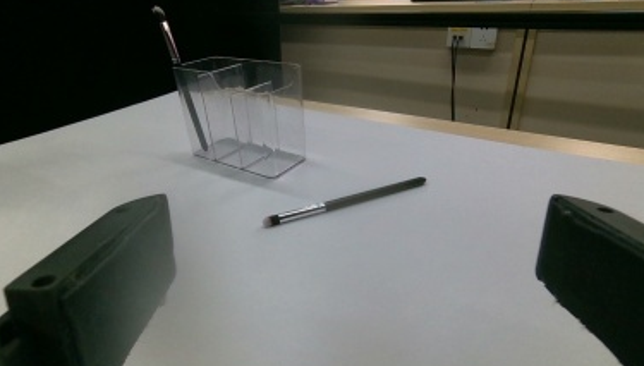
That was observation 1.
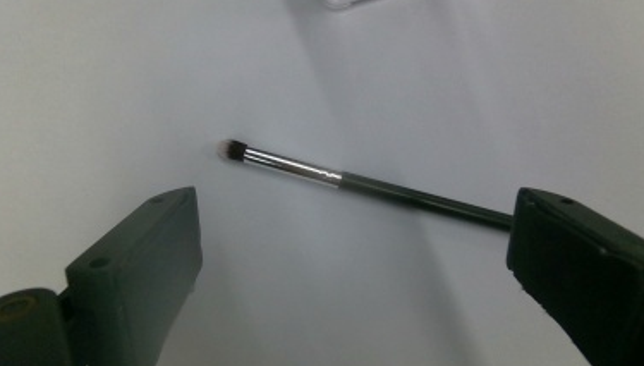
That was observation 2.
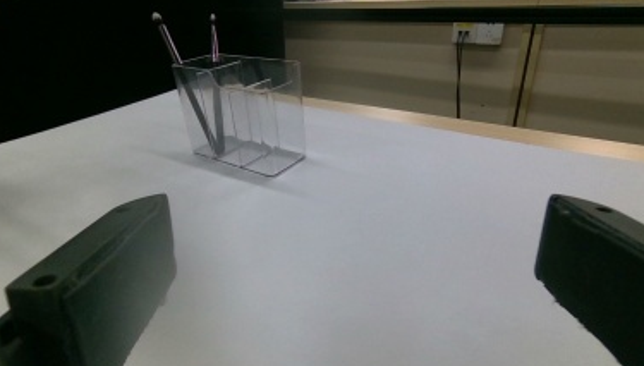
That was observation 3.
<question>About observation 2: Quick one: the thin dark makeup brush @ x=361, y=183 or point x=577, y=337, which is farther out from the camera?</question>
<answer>the thin dark makeup brush @ x=361, y=183</answer>
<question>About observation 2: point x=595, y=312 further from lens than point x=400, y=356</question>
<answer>nope</answer>
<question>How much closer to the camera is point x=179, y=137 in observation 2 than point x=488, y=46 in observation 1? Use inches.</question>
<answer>46.3 inches</answer>
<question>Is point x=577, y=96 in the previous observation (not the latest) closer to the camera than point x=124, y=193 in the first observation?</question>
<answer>yep</answer>
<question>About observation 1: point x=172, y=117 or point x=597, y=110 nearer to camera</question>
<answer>point x=172, y=117</answer>
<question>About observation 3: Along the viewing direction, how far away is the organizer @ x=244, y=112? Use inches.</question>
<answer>approximately 13.5 inches</answer>
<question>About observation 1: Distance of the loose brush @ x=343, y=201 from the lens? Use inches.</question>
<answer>approximately 12.5 inches</answer>
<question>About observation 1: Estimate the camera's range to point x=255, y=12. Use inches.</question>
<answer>approximately 50.8 inches</answer>
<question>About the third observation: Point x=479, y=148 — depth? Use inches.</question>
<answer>approximately 15.5 inches</answer>
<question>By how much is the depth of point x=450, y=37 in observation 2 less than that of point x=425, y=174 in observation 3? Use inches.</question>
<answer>7.4 inches</answer>
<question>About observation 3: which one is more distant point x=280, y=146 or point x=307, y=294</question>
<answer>point x=280, y=146</answer>
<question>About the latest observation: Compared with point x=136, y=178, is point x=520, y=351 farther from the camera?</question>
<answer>nope</answer>
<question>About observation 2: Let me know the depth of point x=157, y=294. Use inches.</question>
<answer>approximately 2.8 inches</answer>
